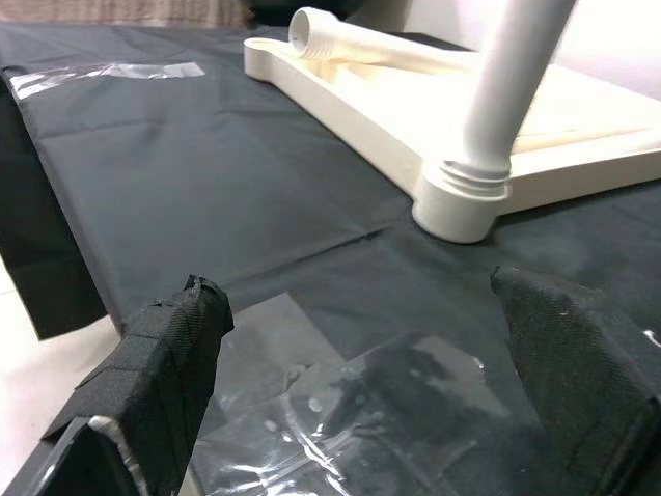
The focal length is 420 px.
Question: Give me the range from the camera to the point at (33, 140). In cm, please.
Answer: 28.7 centimeters.

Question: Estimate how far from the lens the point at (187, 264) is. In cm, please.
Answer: 21.0 centimeters.

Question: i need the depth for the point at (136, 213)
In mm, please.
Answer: 235 millimeters.

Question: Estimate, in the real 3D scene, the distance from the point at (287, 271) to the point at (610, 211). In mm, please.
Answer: 270 millimeters.

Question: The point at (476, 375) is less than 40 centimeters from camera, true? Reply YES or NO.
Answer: YES.

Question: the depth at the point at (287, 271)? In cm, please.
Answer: 21.6 centimeters.

